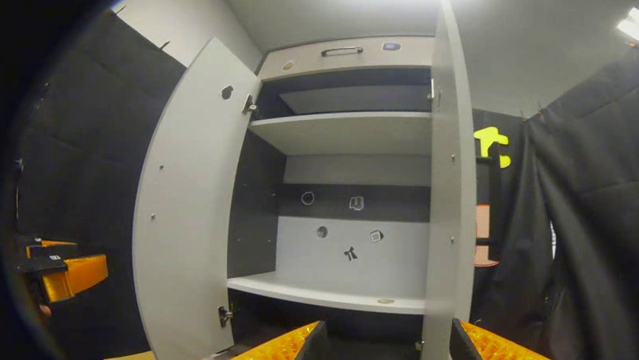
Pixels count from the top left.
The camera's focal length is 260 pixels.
- i need the depth for the cabinet at (350,134)
Measure in meters.
- 0.703 meters
- i need the depth for the surface at (284,49)
Measure in meters.
- 0.739 meters
- i need the depth for the surface at (207,90)
Measure in meters.
- 0.491 meters
- i need the depth for the surface at (541,241)
Measure in meters.
- 0.798 meters
- i need the depth for the surface at (303,266)
Measure in meters.
- 0.787 meters
